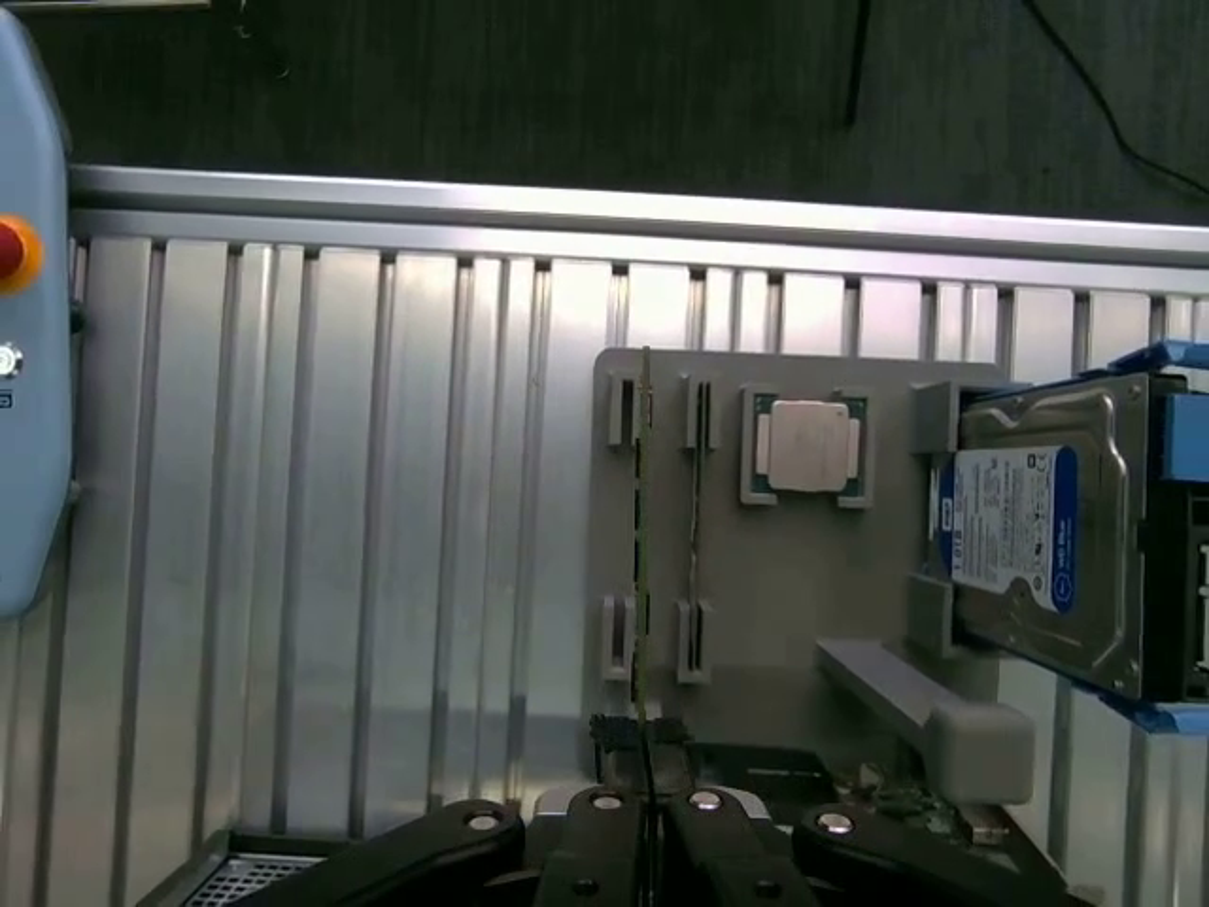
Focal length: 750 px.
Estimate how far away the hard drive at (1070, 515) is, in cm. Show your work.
Physical span ≈ 10.3 cm
Edge pixels: (1070, 382), (1070, 677)
Span in pixels = 677 − 382 = 295 px
Depth = focal length × physical span / span in pixels = 750 × 10.3 / 295 = 26.2 cm
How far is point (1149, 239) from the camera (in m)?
0.382
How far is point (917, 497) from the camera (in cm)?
37.3
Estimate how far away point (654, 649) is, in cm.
36.9
